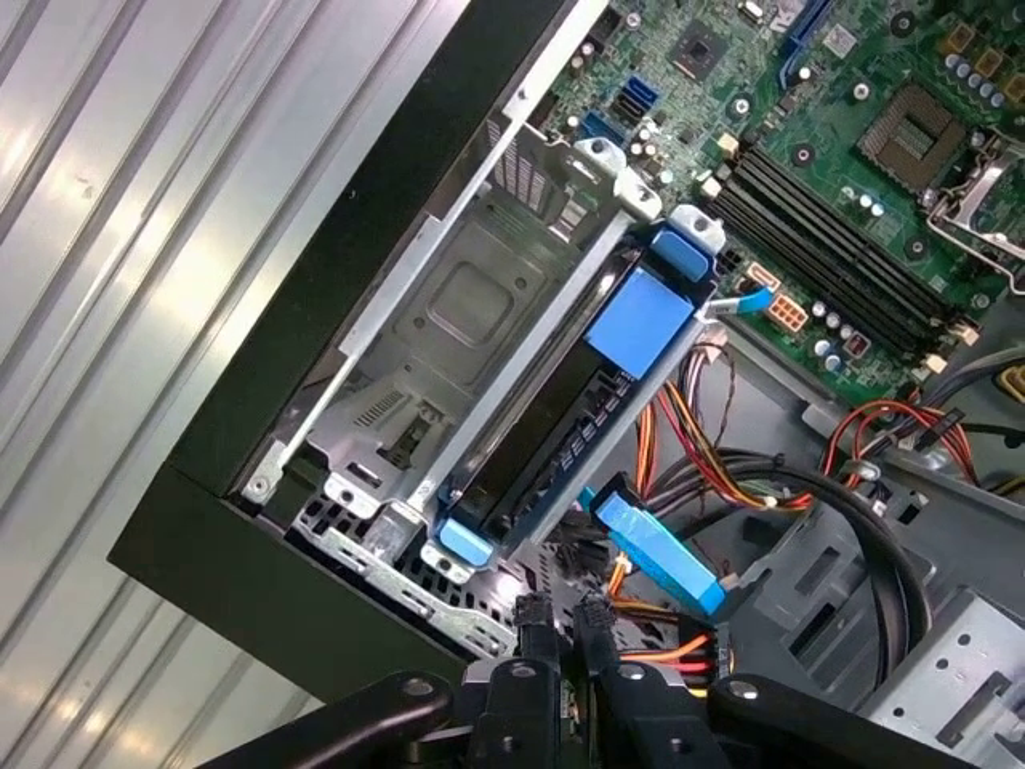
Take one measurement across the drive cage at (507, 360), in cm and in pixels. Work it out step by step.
True span ~ 14.3 cm
Edge pixels: (363, 583), (631, 172)
Apparent span = sqrt((631 - 363)**2 + (583 - 172)**2) = 491 px
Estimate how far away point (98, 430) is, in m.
0.355
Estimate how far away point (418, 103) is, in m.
0.161
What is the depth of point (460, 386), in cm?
34.9
